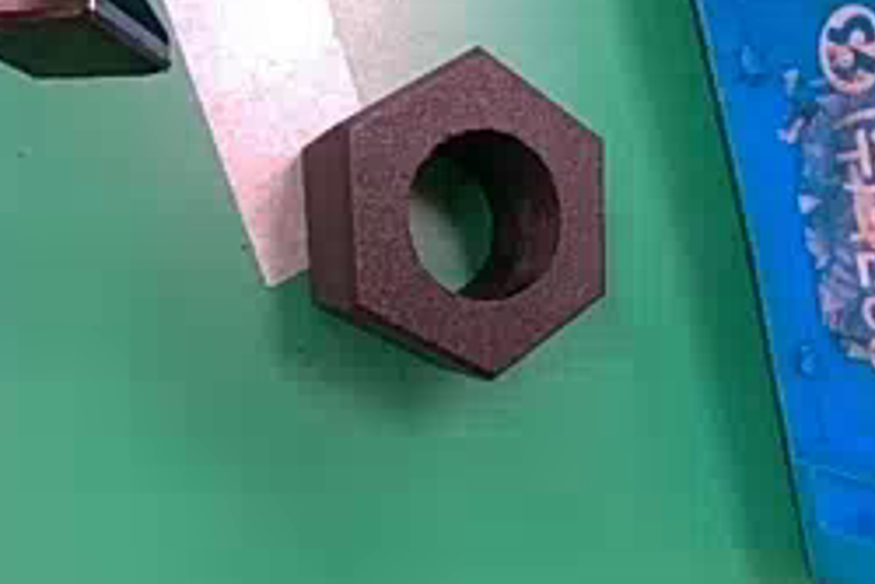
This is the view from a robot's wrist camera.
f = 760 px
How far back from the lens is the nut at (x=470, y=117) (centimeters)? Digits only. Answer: 22.0
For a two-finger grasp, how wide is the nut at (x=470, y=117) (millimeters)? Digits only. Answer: 95
